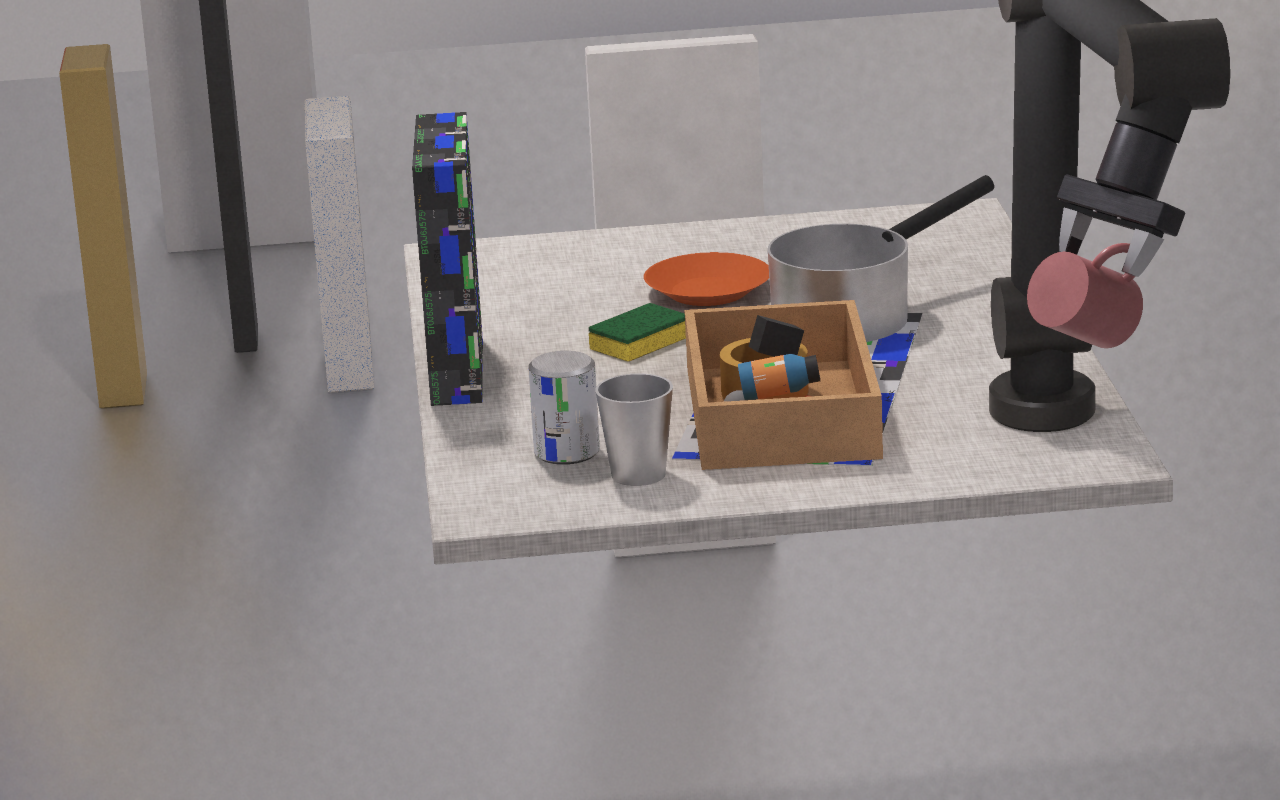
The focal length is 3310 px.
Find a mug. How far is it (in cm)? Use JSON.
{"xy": [1086, 298], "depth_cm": 331.5}
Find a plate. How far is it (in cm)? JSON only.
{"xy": [707, 277], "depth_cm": 419.0}
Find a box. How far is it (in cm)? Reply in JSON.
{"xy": [448, 258], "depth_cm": 377.9}
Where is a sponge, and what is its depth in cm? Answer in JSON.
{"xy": [637, 332], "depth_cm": 395.3}
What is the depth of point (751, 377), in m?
3.680
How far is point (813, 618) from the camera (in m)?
5.154
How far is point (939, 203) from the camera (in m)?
4.084
